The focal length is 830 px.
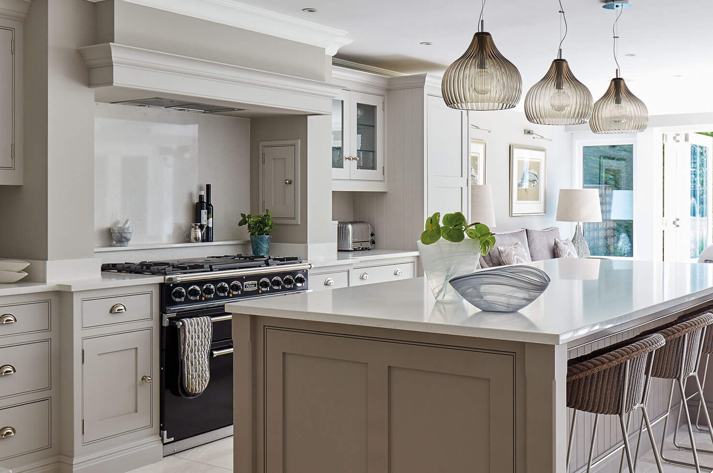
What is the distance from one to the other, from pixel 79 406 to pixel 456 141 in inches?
150

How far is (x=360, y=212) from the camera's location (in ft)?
22.2

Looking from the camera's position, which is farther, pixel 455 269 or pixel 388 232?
pixel 388 232

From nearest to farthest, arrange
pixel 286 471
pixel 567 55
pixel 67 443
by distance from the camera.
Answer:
1. pixel 286 471
2. pixel 67 443
3. pixel 567 55

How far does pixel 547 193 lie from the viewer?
29.7 feet

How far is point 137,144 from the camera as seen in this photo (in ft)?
16.4

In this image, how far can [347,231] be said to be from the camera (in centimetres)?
639

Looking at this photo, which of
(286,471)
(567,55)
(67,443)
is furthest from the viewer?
(567,55)

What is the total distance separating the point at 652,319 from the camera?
11.3 ft

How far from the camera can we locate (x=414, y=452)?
2.59 metres

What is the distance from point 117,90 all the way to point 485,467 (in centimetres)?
282

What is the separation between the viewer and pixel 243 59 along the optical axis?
4.93 metres

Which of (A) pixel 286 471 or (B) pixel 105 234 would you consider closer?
(A) pixel 286 471

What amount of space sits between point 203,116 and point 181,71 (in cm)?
99

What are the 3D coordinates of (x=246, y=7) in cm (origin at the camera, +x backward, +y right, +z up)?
(-481, -60, 127)

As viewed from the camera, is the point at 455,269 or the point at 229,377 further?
the point at 229,377

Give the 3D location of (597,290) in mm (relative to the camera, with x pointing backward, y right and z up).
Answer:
(-3360, 991, -224)

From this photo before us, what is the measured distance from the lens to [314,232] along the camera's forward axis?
552cm

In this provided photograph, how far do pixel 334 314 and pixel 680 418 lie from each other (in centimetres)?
289

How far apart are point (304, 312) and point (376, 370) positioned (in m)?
0.31

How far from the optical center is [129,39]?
428 centimetres

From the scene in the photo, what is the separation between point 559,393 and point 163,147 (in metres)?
3.44

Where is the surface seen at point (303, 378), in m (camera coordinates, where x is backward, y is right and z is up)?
(-2.89, -0.18, -0.50)
